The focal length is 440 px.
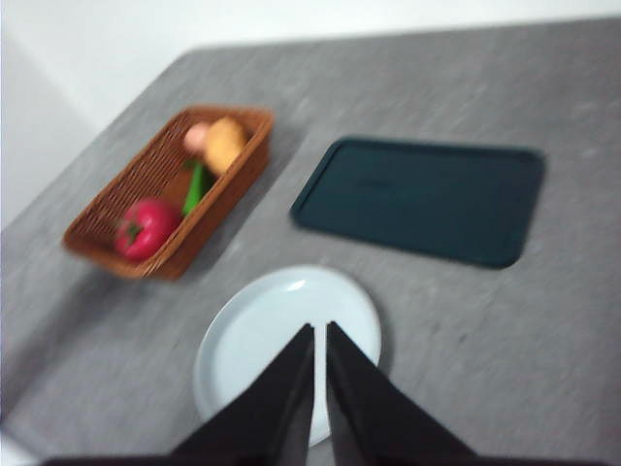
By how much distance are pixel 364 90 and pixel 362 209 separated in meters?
0.245

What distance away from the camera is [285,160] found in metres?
0.622

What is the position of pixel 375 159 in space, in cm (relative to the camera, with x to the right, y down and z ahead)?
(7.2, -9.2, 55.7)

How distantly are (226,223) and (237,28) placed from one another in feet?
1.688

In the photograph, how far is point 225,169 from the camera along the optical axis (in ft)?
1.908

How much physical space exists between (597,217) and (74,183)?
78.3 centimetres

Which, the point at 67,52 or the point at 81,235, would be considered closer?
the point at 81,235

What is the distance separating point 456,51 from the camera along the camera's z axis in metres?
0.654

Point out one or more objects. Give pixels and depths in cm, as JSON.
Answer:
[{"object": "plate", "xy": [262, 326], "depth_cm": 45.4}]

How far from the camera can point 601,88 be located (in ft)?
1.689

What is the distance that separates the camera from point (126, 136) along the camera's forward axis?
82.5cm

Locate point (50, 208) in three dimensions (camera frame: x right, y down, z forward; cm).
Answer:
(-45.3, -4.0, 74.5)

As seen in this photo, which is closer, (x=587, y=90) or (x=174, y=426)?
(x=174, y=426)

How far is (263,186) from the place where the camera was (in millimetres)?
600

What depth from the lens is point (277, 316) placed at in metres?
0.455

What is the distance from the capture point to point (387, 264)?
0.457 meters

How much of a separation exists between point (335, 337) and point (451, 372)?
11.64 inches

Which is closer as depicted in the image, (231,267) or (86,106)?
(231,267)
